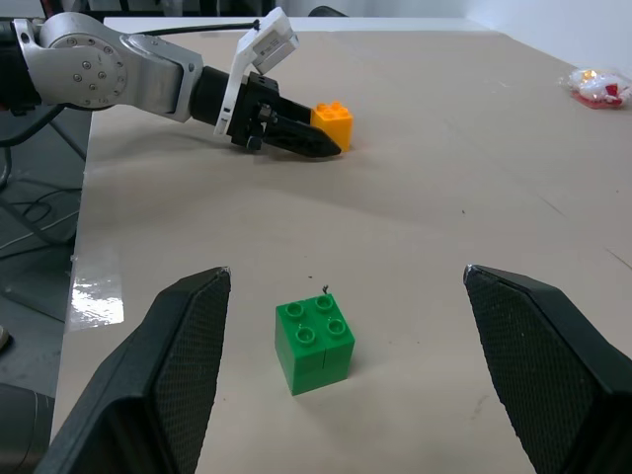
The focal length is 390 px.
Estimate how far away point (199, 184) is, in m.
0.33
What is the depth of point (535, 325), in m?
0.07
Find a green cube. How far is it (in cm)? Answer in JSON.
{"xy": [313, 346], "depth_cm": 18.5}
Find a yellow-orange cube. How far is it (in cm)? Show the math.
Location: (334, 123)
Opposite edges: (317, 106), (351, 135)
Size in the image = √((351 - 317)² + (135 - 106)²) = 45 px
Actual size ≈ 4.2 cm
Depth = focal length × actual size / size in the image = 390 × 4.2 / 45 = 36.4 cm
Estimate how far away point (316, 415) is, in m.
0.19
